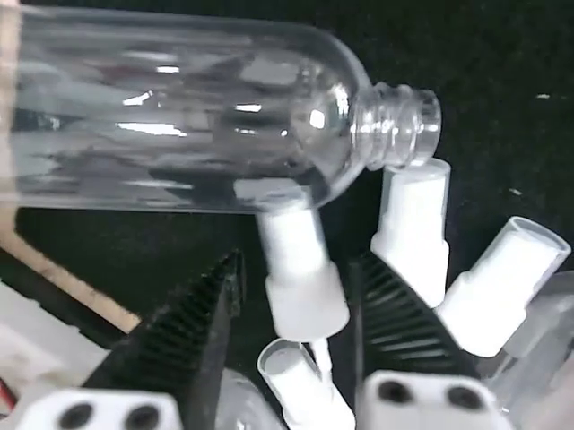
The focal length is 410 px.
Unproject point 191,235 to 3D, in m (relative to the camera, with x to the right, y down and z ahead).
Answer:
(-0.029, 0.008, 0.132)

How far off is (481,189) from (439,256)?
0.028 m

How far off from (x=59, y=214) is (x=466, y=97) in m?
0.128

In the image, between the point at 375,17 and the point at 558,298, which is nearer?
the point at 375,17

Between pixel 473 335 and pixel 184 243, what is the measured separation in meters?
0.097

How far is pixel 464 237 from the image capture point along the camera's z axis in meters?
0.139

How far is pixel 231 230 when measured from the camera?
0.132m

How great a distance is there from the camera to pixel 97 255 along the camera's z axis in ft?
0.436

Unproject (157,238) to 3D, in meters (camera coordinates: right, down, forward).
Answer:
(-0.040, 0.009, 0.132)

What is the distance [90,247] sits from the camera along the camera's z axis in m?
0.132

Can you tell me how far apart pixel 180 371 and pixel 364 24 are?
0.098 m

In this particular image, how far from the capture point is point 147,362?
0.089 meters

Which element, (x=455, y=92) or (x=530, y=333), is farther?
(x=530, y=333)

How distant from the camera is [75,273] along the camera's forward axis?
0.442 ft

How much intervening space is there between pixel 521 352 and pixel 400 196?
0.299ft

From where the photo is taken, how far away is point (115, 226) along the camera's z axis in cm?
12.9

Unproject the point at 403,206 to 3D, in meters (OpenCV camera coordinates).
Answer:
(0.036, -0.002, 0.121)

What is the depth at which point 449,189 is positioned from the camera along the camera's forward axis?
0.131 m

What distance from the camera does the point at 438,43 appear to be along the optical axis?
0.113 m
